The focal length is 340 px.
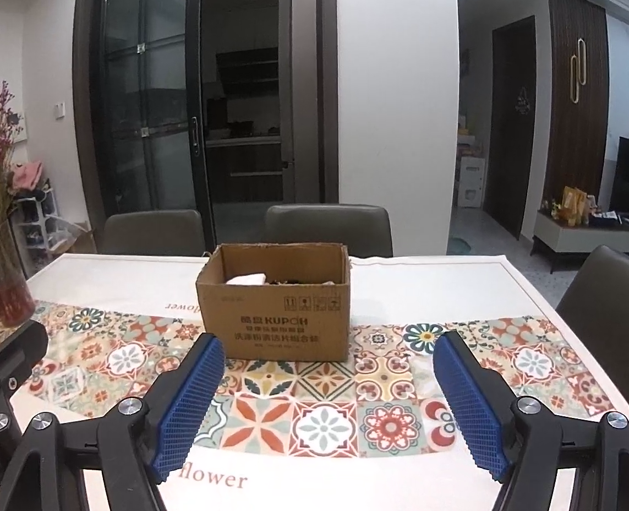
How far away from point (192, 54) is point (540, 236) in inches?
108.78

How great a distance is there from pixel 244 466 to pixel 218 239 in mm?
2706

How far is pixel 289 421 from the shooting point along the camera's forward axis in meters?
0.432

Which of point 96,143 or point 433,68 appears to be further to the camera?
point 96,143

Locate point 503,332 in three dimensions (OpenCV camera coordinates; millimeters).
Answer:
(362, 152, 572)

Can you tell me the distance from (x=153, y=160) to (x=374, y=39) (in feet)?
4.483

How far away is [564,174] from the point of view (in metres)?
2.170

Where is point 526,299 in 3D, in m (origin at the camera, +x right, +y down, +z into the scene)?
(0.482, 0.104, 0.663)

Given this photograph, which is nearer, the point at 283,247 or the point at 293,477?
the point at 293,477

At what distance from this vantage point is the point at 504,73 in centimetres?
274.2

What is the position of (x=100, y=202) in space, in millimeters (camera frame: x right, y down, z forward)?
(-1383, -330, 1861)

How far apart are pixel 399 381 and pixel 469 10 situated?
13.686 ft

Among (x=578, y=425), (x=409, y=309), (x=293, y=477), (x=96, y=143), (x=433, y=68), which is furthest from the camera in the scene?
(x=96, y=143)

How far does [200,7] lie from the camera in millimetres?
1379

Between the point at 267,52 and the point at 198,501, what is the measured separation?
3.803 metres

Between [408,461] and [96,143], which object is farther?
[96,143]

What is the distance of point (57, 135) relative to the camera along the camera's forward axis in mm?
1586

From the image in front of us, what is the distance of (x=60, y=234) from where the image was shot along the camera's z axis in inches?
66.43

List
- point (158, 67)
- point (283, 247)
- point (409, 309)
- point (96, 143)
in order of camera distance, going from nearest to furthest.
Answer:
point (283, 247) < point (409, 309) < point (158, 67) < point (96, 143)

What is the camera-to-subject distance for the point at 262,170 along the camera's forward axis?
3.586 m

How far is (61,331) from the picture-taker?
1.933 feet

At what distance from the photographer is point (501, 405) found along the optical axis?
7.7cm

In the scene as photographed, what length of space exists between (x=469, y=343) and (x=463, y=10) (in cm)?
412.2
